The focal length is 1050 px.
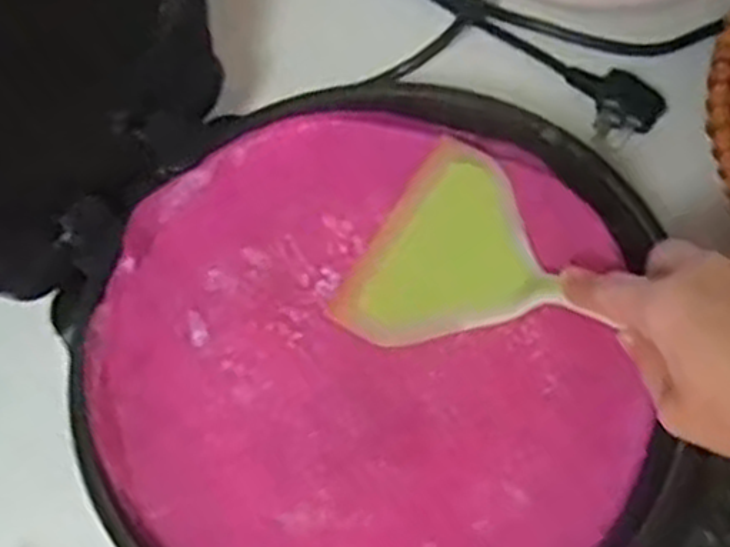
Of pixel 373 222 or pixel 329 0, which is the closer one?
pixel 373 222

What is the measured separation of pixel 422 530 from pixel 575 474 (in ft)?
0.25

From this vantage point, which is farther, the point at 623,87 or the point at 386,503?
the point at 623,87

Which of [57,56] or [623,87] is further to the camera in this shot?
[623,87]

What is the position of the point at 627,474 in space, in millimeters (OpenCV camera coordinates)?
(121, 93, 474)

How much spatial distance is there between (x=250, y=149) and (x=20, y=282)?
131 millimetres

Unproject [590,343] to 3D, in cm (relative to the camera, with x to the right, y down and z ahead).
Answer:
(10.8, 3.4, 49.9)

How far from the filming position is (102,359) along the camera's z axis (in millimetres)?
507

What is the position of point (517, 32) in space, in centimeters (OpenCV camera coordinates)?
(9.0, -14.0, 63.1)

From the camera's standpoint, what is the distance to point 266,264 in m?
0.53

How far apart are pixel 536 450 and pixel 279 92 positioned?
0.27 meters

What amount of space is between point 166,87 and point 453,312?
7.03 inches

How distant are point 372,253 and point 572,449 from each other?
13.9 cm

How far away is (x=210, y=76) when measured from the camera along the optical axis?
0.55 metres

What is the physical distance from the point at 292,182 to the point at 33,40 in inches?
5.32

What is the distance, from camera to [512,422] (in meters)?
0.49

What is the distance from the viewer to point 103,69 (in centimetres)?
51.5

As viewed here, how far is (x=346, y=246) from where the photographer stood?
1.746ft

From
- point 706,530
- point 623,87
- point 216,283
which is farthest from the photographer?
point 623,87

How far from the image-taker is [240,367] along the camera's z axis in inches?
19.99

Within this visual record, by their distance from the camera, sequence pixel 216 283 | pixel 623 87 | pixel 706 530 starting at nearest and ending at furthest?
1. pixel 706 530
2. pixel 216 283
3. pixel 623 87

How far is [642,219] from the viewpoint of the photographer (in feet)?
1.67

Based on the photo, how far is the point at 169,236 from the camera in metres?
0.54
